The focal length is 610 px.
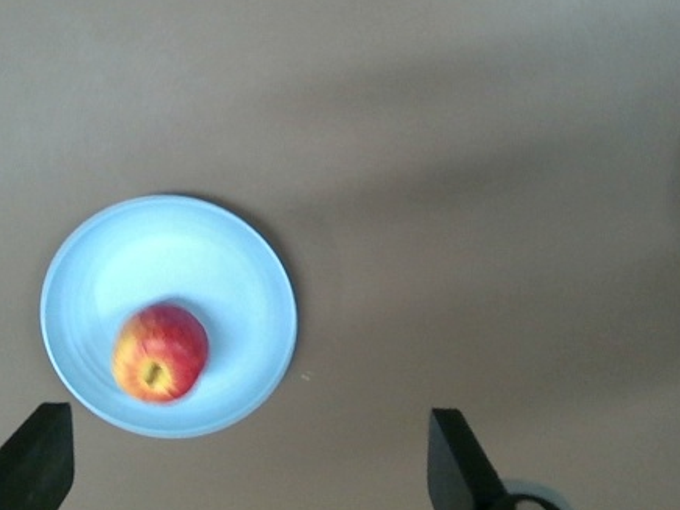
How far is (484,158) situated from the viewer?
0.493 m

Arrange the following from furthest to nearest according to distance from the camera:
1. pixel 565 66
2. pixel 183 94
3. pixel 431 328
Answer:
pixel 431 328 → pixel 565 66 → pixel 183 94

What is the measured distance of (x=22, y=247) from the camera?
0.466m

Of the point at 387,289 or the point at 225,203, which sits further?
the point at 387,289

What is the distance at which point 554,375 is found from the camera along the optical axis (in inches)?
21.70

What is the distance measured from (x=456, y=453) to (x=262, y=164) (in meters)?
0.368

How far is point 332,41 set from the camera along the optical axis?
17.90 inches

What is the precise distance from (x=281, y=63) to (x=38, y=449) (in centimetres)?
37.9

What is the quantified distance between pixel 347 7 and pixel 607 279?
0.315 metres

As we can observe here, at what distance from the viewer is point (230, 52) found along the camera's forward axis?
0.447 m

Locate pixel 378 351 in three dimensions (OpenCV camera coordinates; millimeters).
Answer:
(31, 81, 526)

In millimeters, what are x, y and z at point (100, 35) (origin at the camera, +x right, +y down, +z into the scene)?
(-181, -166, 432)

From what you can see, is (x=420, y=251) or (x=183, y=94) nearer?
(x=183, y=94)

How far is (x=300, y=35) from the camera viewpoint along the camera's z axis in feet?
1.478

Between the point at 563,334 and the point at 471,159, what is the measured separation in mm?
175

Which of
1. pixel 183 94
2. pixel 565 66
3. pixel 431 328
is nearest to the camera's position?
pixel 183 94

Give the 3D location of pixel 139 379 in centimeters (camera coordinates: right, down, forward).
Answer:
(-14.8, 9.2, 44.0)

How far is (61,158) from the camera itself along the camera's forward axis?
0.452 meters

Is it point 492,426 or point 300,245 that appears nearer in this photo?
point 300,245

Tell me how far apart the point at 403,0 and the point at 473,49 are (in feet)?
0.218

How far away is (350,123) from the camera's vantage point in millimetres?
473

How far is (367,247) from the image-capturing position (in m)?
0.500

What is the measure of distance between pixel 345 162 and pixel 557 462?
0.336 m
